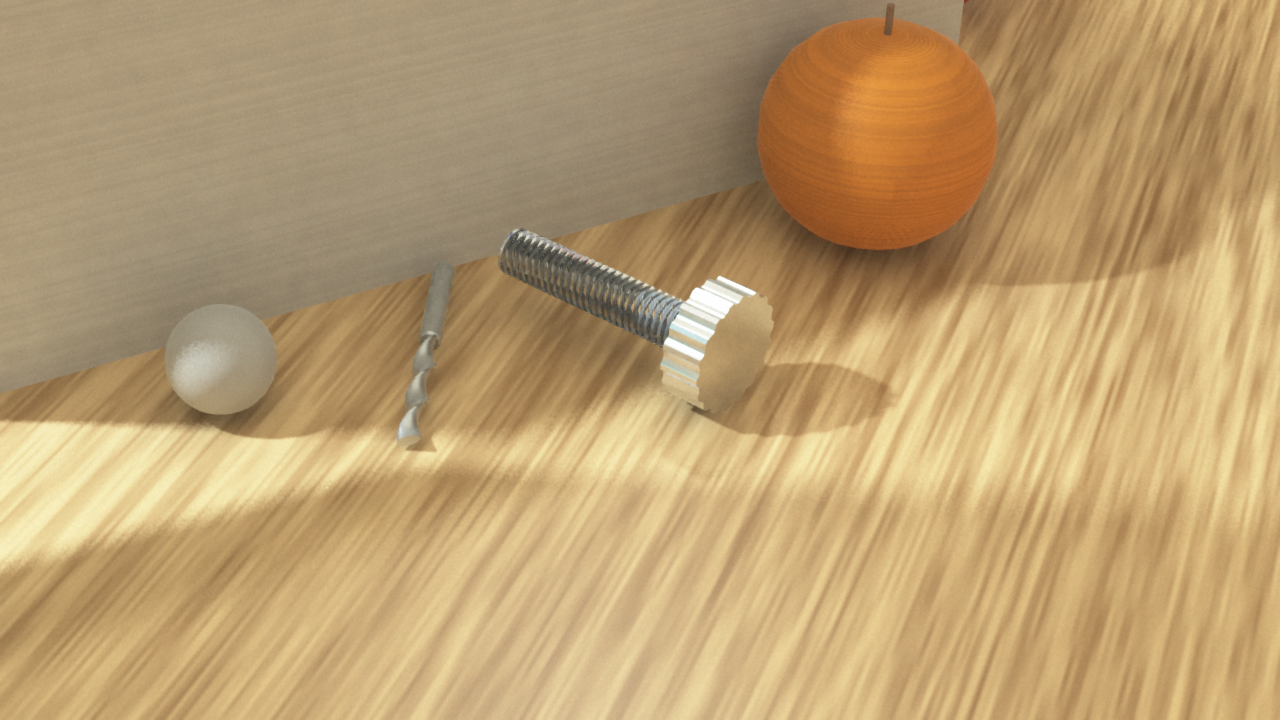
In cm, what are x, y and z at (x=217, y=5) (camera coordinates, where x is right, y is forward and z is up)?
(-12.0, 62.8, 10.0)

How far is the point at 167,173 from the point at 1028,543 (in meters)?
0.27

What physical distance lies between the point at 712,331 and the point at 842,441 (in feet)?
0.17

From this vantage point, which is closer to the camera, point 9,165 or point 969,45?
point 9,165

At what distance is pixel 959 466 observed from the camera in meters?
0.64

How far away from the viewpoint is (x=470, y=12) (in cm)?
67.5

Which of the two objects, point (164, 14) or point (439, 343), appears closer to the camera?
point (164, 14)

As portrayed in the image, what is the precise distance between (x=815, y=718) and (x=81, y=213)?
25.8cm

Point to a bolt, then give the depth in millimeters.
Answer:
[690, 333], 639 millimeters

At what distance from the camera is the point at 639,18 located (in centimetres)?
71.1

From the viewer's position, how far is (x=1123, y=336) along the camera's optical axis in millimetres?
703

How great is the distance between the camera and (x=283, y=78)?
25.67 inches

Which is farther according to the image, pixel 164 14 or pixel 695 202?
pixel 695 202

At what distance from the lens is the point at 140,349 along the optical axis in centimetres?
67.4

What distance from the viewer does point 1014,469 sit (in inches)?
25.31

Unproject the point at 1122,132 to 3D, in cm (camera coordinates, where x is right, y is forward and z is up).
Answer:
(17.8, 81.6, 8.4)

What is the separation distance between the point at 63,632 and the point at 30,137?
142 mm

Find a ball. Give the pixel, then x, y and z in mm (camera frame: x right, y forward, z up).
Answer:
(220, 359), at (-119, 630, 0)

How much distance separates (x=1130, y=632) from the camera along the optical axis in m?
0.59
